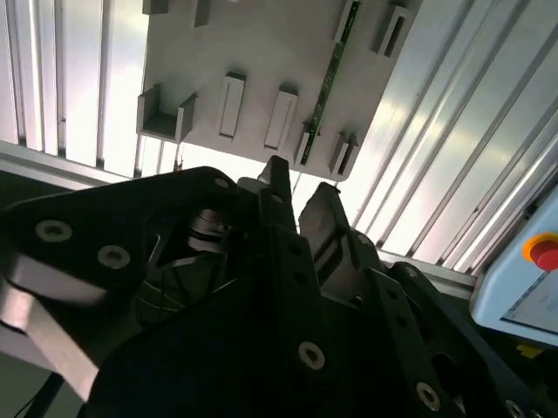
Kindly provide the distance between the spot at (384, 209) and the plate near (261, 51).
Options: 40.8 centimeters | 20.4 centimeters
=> 20.4 centimeters
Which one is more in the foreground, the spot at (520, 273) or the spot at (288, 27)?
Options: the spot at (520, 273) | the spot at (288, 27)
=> the spot at (288, 27)
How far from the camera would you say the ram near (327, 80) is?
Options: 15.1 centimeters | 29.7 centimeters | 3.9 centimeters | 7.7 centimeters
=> 29.7 centimeters
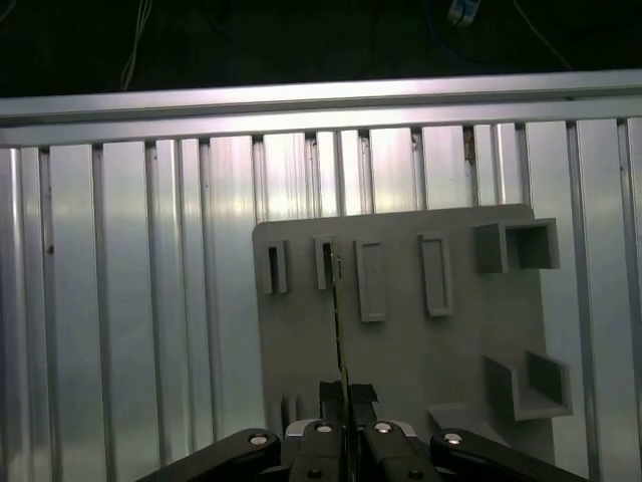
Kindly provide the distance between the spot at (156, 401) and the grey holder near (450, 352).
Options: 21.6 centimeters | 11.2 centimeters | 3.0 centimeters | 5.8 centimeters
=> 21.6 centimeters
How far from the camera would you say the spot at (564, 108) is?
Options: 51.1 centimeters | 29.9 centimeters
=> 29.9 centimeters
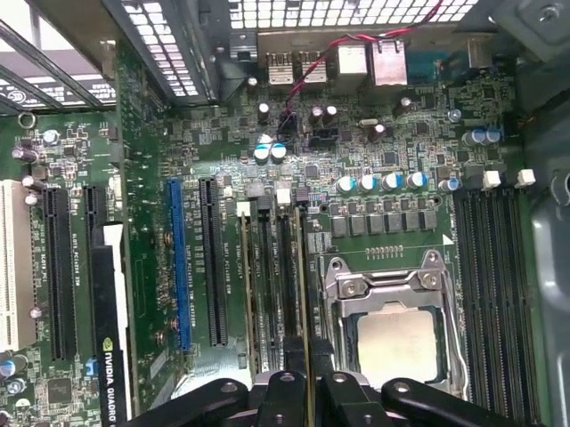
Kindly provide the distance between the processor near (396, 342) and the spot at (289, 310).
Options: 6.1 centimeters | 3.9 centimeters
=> 6.1 centimeters
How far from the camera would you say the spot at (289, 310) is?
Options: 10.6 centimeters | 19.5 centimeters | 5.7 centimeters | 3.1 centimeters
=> 19.5 centimeters
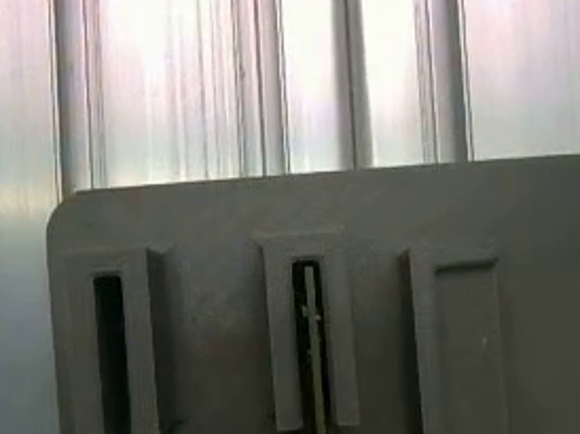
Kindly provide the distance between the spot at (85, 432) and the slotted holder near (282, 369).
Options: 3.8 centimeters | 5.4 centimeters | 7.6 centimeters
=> 3.8 centimeters
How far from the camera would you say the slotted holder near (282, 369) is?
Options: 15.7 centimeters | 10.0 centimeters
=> 15.7 centimeters
